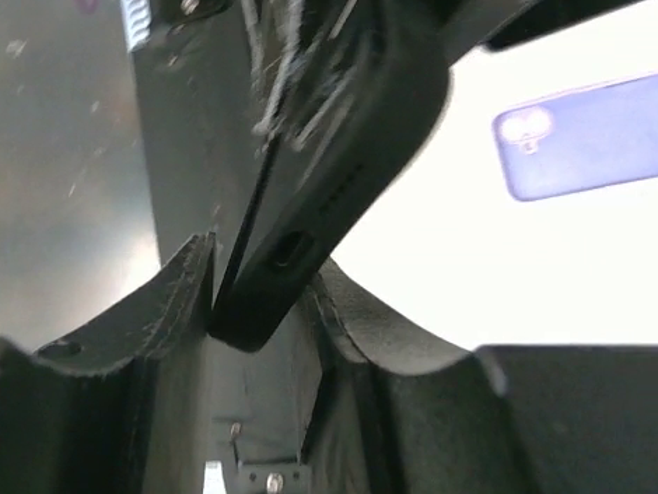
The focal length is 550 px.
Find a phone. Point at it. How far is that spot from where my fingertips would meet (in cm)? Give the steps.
Where the fingertips would meet: at (253, 243), depth ≈ 14.9 cm
Phone: at (612, 133), depth ≈ 38.1 cm
Forward = object depth − fingertip depth = 38.1 − 14.9 = 23.2 cm
Right of the fingertips ≈ 25.1 cm
Down from the fingertips ≈ -5.0 cm
Total distance = √(forward² + right² + down²) = √(23.2² + 25.1² + (-5.0)²) = 34.5 cm
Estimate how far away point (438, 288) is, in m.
0.42
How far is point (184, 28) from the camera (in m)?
0.52
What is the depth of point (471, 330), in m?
0.41
